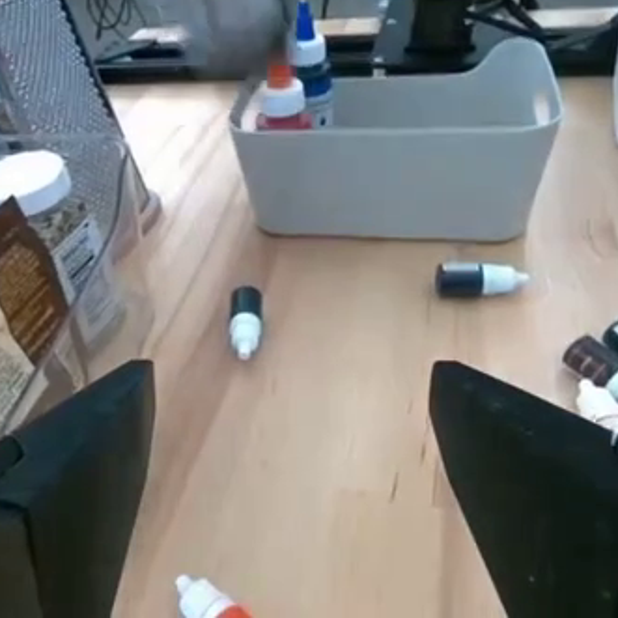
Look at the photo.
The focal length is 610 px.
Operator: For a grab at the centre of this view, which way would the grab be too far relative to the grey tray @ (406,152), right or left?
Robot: Left
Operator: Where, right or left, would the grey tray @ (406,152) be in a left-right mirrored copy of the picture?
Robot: Left
